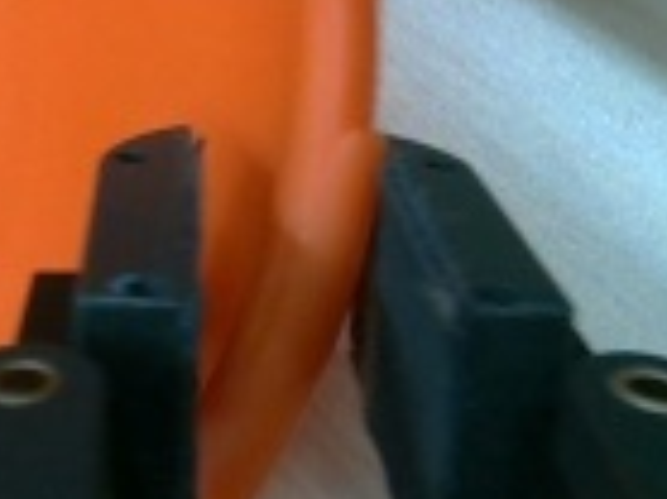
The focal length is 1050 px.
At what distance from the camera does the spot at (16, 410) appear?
The spot at (16, 410) lies at roughly 0.064 m from the camera.
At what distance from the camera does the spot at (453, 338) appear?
The spot at (453, 338) lies at roughly 0.074 m from the camera.
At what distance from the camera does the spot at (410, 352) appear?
The spot at (410, 352) lies at roughly 0.082 m from the camera.
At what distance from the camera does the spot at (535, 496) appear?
The spot at (535, 496) lies at roughly 0.077 m from the camera.
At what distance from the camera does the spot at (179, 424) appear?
The spot at (179, 424) lies at roughly 0.074 m from the camera.
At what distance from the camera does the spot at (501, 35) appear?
The spot at (501, 35) lies at roughly 0.143 m from the camera.
